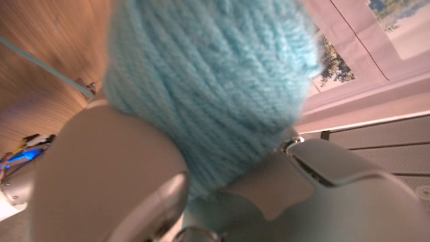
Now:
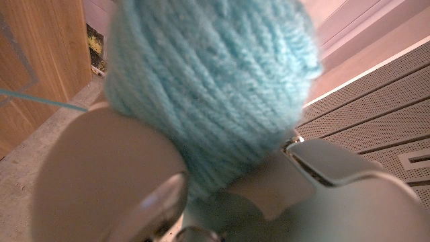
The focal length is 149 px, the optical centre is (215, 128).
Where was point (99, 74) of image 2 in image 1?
hidden
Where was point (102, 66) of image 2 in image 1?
hidden
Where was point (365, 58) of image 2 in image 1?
out of view
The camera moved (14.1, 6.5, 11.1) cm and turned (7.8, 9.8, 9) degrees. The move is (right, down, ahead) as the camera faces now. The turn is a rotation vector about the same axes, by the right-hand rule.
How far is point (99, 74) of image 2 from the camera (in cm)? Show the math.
Same point in image 1: hidden, so can't triangulate
Depth ~ 76.6 cm
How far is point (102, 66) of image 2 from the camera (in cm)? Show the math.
Same point in image 1: hidden, so can't triangulate
Depth ~ 72.2 cm
